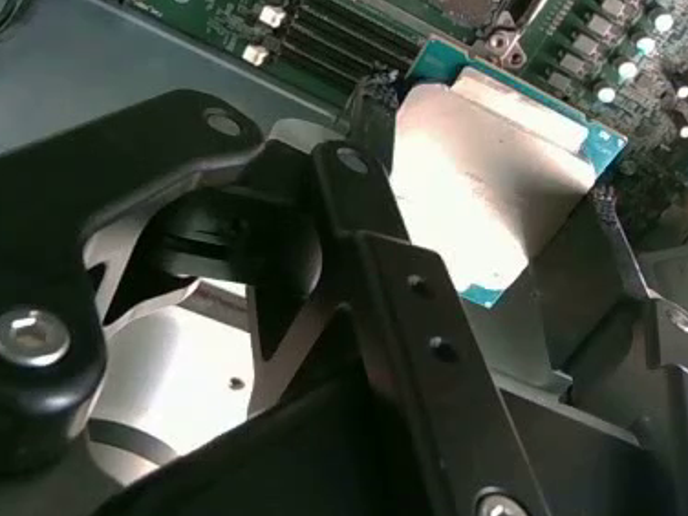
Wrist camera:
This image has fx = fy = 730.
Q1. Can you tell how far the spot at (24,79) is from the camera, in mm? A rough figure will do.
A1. 267

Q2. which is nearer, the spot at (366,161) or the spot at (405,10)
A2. spot at (366,161)

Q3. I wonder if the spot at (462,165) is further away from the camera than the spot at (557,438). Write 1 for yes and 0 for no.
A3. 1

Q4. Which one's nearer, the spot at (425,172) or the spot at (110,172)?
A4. spot at (110,172)

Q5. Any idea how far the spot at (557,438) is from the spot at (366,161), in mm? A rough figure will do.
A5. 51

